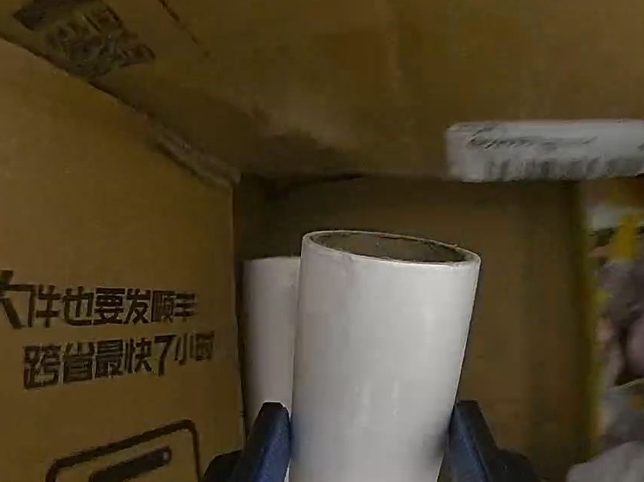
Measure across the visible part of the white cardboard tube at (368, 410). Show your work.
Physical span: about 3.7 cm
Edge pixels: (293, 403), (449, 418)
Span in the image = sqrt((449 - 293)^2 + (418 - 403)^2) = 157 px
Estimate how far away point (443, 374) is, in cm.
10.3
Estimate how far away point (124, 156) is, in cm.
12.7
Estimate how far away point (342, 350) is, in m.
0.10
